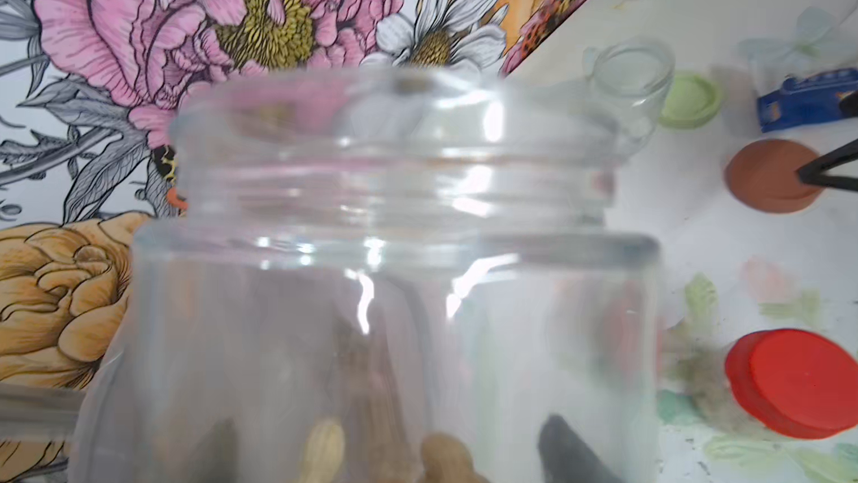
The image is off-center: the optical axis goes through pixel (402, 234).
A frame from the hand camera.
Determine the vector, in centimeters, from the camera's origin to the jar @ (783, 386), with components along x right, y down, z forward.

(28.0, 10.6, 27.2)

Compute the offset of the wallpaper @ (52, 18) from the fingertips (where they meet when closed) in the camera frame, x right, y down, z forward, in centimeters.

(-25.8, -19.9, 19.2)

